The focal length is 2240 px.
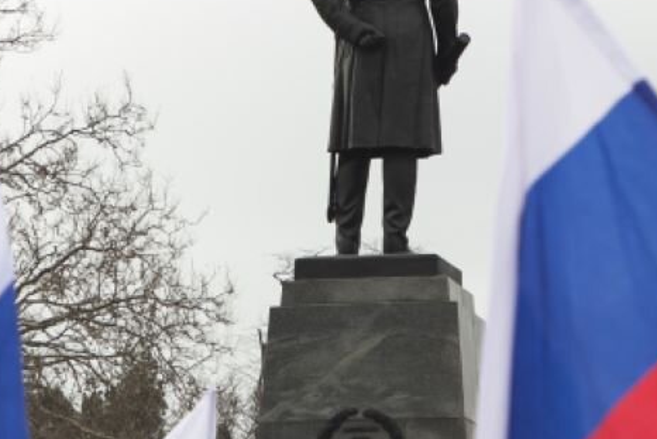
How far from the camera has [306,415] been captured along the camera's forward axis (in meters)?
12.8

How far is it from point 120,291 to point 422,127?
45.0ft

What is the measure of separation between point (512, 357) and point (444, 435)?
8.96 m

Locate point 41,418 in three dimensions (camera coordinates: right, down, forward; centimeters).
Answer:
(-337, 233, 2626)

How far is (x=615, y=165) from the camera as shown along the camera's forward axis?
12.8 ft

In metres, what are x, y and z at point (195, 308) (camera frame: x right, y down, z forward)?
(-1.58, 1.05, 26.56)

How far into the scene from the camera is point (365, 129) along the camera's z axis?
43.4 ft

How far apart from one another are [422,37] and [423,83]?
0.91ft

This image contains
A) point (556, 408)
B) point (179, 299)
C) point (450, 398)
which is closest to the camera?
point (556, 408)

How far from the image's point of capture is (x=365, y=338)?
12912 millimetres

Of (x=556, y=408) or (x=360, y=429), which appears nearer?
(x=556, y=408)

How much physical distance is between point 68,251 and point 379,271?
13933 mm

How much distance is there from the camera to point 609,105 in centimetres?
394

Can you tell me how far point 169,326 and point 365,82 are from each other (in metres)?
13.4

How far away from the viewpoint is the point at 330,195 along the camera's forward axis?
13565mm

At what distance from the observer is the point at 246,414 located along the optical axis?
51840mm

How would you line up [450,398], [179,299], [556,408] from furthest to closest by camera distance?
[179,299]
[450,398]
[556,408]

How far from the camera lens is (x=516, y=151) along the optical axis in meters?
3.93

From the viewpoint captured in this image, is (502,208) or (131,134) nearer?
(502,208)

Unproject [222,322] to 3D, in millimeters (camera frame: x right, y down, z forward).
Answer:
(-1268, 1225, 26661)

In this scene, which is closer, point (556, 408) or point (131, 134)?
point (556, 408)

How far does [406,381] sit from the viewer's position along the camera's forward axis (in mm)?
12789

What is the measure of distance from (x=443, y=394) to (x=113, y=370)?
13996mm
